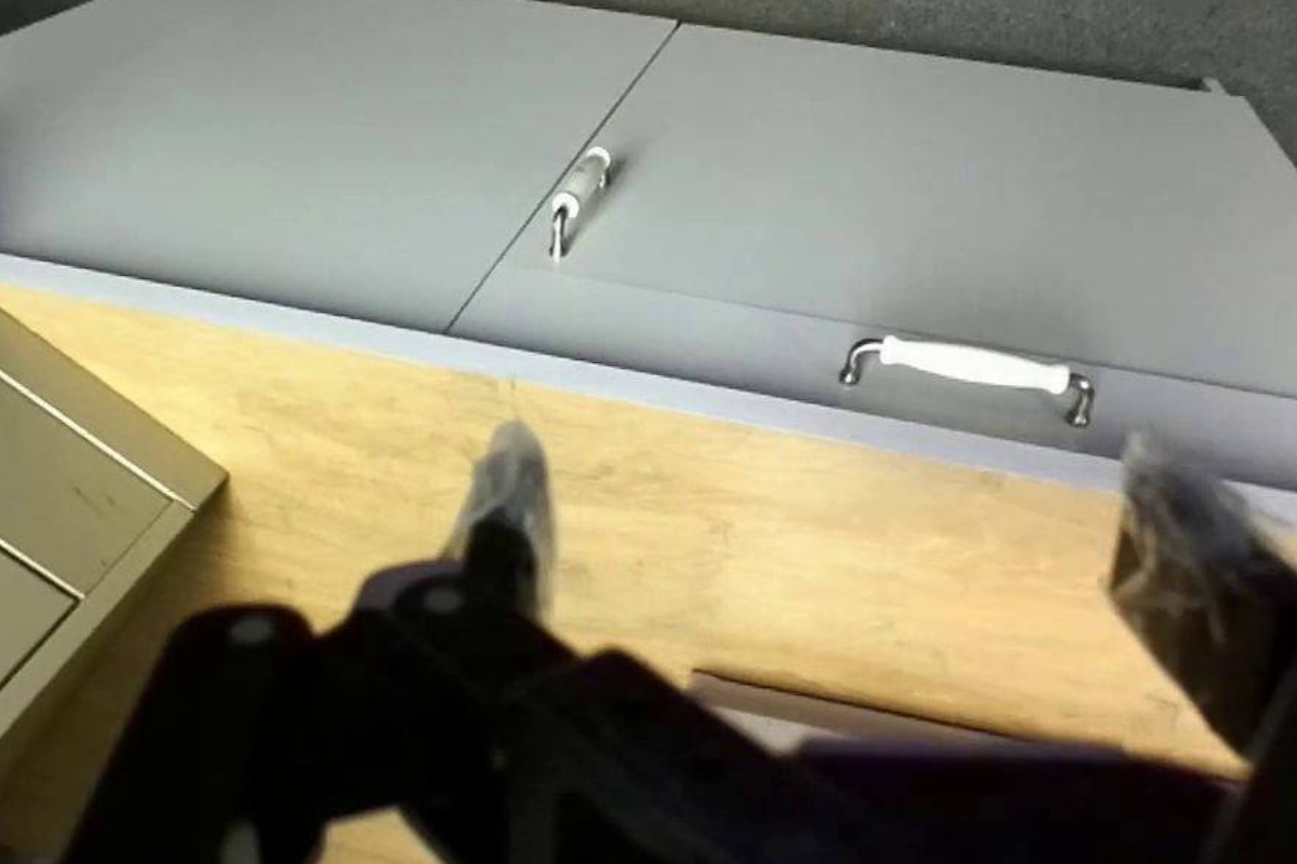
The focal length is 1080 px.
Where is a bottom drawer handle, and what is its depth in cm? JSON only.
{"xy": [965, 364], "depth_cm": 58.7}
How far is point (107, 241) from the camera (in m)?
0.661
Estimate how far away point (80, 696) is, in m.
0.758
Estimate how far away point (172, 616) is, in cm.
70.2
